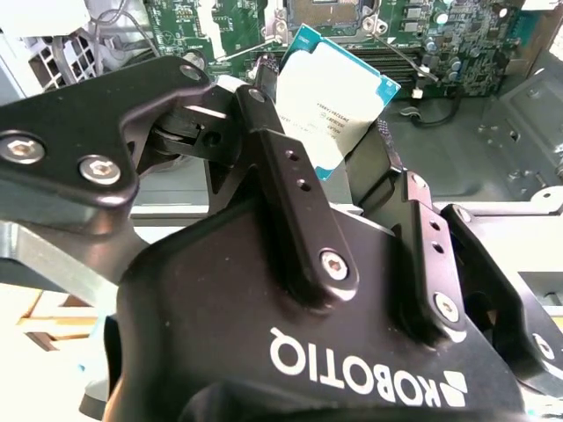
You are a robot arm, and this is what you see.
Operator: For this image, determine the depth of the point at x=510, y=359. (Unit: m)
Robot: 0.080 m or so.
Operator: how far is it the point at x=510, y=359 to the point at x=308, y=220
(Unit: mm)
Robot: Roughly 59 mm.
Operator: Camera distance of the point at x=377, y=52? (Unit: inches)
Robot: That's 11.5 in.
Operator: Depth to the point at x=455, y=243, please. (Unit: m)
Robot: It's 0.108 m away.
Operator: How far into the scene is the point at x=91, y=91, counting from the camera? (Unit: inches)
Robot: Around 2.8 in.
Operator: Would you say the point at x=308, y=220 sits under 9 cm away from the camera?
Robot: yes
